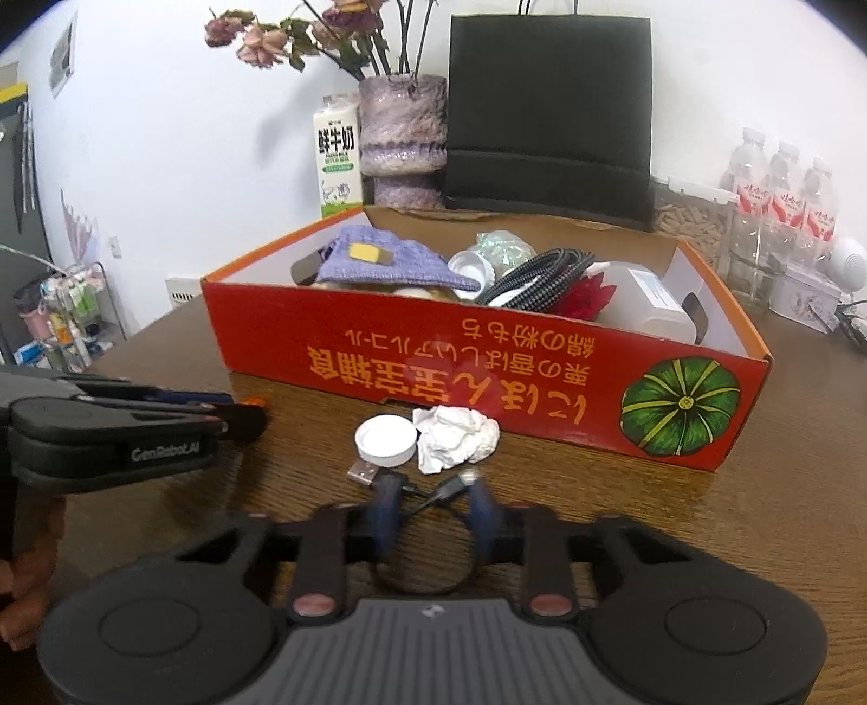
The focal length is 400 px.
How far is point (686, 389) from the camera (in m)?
0.157
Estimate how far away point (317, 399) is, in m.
0.240
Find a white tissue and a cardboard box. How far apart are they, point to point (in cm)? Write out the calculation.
White tissue: at (455, 434), depth ~ 18.8 cm
Cardboard box: at (555, 378), depth ~ 18.0 cm
Offset across the image ~ 5.3 cm
Depth offset = 18.8 - 18.0 = 0.8 cm
Distance = sqrt(offset across the image**2 + depth offset**2) = sqrt(5.3**2 + 0.8**2) = 5.4 cm
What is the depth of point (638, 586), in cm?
5.6
